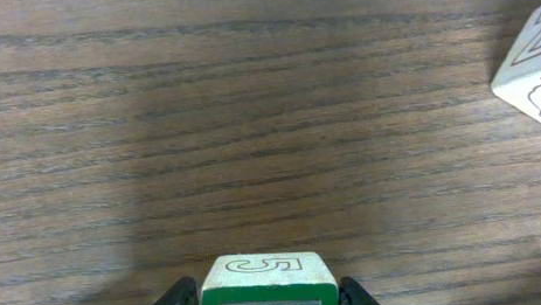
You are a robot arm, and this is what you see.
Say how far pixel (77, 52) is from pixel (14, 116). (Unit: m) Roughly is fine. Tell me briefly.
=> roughly 0.03 m
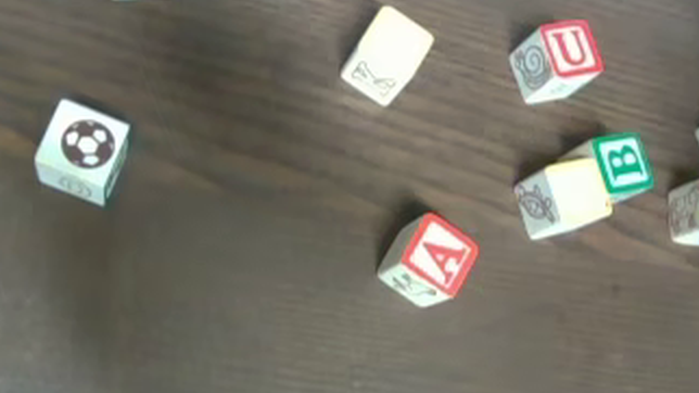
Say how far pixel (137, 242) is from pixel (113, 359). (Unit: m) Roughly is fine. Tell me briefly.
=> roughly 0.05 m
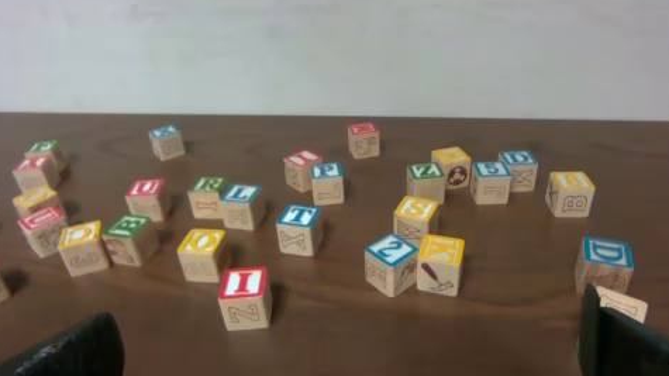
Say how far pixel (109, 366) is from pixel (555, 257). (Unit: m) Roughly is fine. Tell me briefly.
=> roughly 0.34 m
